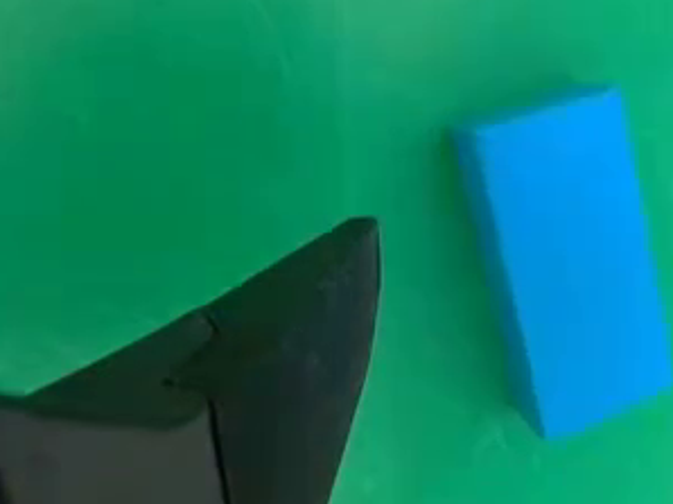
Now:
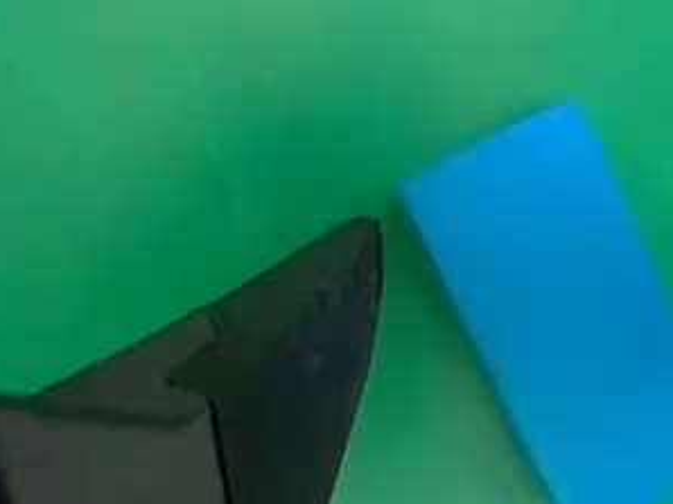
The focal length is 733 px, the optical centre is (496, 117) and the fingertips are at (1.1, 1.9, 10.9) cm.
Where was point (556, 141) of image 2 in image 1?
[595, 120]
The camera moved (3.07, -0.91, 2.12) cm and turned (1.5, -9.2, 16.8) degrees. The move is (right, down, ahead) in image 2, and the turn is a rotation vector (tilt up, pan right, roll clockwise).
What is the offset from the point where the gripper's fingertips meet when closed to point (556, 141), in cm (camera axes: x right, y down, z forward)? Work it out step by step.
Match in image 1: (595, 120)
Lens distortion: small
With the camera's turn undone = (595, 120) rotated by (-1.5, 9.2, -16.8) degrees = (716, 92)
Parallax in x = 716 - 556 = 160 px
Pixels from centre = 716 - 496 = 220 px
Depth = (focal length × move right - pixels from centre × move ahead) / parallax = (733 × 3.07 - 220 × 2.12) / 160 = (2250.31 - 466.4) / 160 = 1783.91 / 160 = 11.1 cm
Right of the camera = (x - centre x) × depth / focal length = (556 - 496) × 11.1 / 733 = 0.9 cm
Down from the camera = (y - centre y) × depth / focal length = (141 - 117) × 11.1 / 733 = 0.4 cm
Offset = (right, down, depth) - fingertips = (0.9, 0.4, 11.1) - (1.1, 1.9, 10.9) = (-0.2, -1.5, 0.2) cm
Between the fingers? maybe
